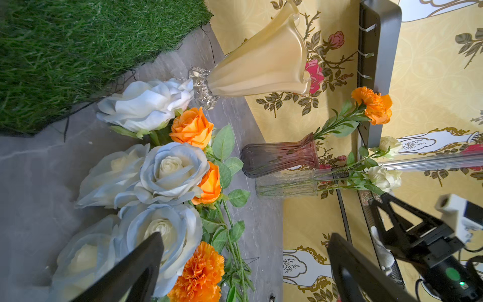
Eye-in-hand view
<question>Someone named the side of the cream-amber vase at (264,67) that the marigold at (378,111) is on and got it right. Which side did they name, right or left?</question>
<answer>right</answer>
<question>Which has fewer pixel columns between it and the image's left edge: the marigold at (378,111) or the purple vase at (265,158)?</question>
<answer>the purple vase</answer>
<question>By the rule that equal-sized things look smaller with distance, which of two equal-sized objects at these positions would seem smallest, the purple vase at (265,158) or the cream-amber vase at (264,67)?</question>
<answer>the purple vase</answer>
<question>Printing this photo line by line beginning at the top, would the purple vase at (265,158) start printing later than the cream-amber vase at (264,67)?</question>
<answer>yes</answer>
